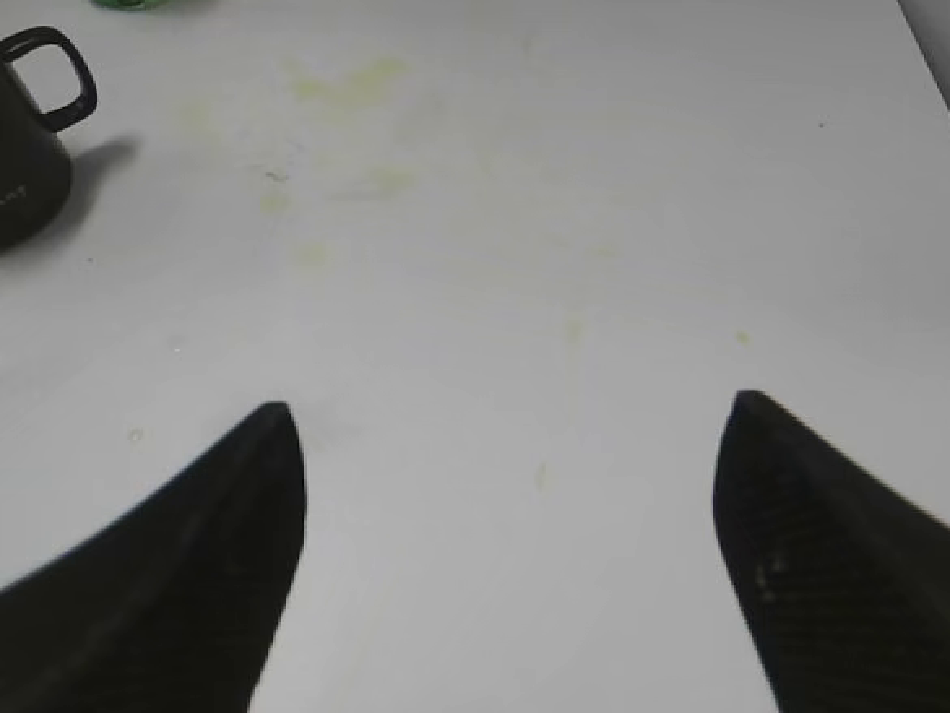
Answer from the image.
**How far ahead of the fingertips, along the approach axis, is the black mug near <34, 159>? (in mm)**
Something like 288 mm.

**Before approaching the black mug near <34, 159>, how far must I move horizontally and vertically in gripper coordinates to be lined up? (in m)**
Shift 0.228 m left and 0.029 m down.

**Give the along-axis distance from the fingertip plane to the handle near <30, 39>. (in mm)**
Close to 309 mm.

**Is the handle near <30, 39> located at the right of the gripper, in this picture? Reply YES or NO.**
NO

